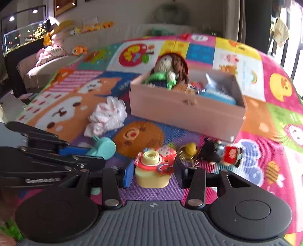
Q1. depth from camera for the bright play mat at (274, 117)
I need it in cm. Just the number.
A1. 28.4

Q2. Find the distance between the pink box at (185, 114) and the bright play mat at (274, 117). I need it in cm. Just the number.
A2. 29.2

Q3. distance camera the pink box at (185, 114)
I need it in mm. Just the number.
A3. 224

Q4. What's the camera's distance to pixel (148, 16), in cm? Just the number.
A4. 110.9

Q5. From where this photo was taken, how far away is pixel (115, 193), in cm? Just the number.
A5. 6.2

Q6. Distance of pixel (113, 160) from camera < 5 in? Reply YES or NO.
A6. NO

